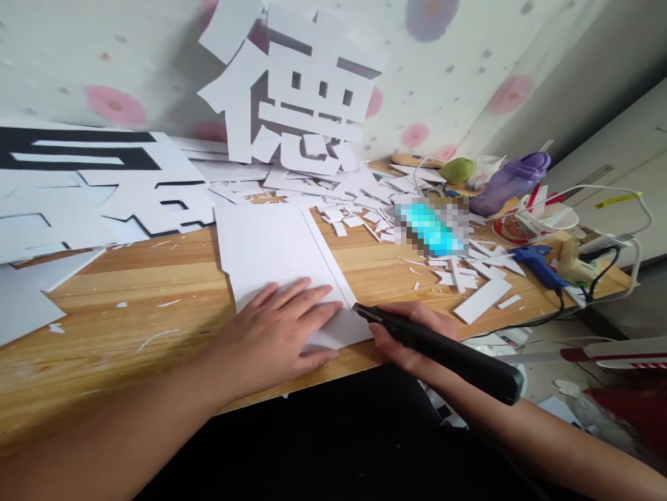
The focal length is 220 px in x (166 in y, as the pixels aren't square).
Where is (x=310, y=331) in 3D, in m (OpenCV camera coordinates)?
(-0.021, 0.106, 0.218)

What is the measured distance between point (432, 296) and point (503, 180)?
0.35 meters

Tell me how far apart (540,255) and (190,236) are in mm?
589

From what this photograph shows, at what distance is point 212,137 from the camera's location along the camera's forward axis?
0.45 metres

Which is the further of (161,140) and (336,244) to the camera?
(161,140)

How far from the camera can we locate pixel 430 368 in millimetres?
186

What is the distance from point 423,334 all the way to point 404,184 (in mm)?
455

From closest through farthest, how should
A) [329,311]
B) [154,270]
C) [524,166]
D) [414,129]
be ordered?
[329,311] < [154,270] < [524,166] < [414,129]

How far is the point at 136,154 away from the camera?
0.39 m

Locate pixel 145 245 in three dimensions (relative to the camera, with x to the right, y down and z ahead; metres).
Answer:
(-0.248, -0.010, 0.316)

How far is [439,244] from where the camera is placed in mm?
350

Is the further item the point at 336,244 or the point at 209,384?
the point at 336,244

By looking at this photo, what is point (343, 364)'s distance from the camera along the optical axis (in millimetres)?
232

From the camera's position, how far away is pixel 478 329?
0.898ft

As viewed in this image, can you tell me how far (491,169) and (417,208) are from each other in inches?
12.84

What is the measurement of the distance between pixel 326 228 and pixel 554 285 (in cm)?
41.0

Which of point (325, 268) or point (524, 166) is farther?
point (524, 166)

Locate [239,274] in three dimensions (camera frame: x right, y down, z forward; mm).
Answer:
(-118, 40, 290)

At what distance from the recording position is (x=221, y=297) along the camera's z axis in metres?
0.27

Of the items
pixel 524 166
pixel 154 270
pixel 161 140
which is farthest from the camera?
pixel 161 140

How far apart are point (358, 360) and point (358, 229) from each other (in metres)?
0.26

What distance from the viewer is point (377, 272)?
0.32 meters

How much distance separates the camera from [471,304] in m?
0.30
